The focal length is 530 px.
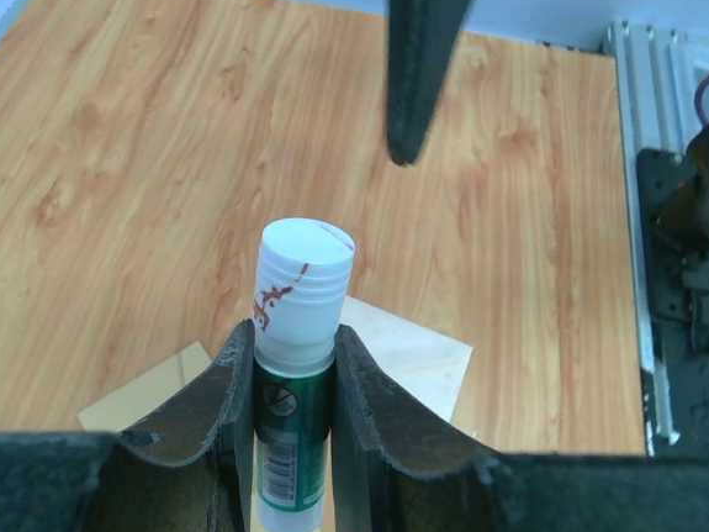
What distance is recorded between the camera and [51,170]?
499mm

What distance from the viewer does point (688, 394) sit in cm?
47.5

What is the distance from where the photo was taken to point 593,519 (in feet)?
0.11

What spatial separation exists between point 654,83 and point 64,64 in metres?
0.68

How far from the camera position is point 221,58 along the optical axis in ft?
1.96

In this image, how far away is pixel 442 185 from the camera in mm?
550

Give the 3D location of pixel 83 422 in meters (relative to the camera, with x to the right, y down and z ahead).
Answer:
(-0.212, 0.122, 0.394)

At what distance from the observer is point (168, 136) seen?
1.762 feet

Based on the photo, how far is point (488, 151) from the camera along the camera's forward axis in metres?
0.58

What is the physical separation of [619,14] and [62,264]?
0.72 m

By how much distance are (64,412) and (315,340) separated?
1.223 ft

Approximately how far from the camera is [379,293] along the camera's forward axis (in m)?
0.48

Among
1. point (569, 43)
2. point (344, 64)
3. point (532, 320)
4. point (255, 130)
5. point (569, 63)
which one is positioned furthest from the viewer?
point (569, 43)

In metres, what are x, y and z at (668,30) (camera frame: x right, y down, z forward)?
(0.394, -0.297, 0.711)

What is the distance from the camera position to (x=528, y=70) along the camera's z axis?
2.117ft

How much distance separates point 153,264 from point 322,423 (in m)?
0.39

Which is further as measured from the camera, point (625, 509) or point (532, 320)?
point (532, 320)

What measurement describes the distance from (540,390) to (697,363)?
0.480 feet

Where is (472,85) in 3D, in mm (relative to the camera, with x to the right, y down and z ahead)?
(132, -205, 622)

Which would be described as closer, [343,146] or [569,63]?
[343,146]

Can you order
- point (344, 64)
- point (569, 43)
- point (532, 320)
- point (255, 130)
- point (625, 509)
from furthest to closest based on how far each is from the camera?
1. point (569, 43)
2. point (344, 64)
3. point (255, 130)
4. point (532, 320)
5. point (625, 509)

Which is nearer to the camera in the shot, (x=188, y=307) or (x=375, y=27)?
(x=188, y=307)

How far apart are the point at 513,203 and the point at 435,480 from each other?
53.4cm
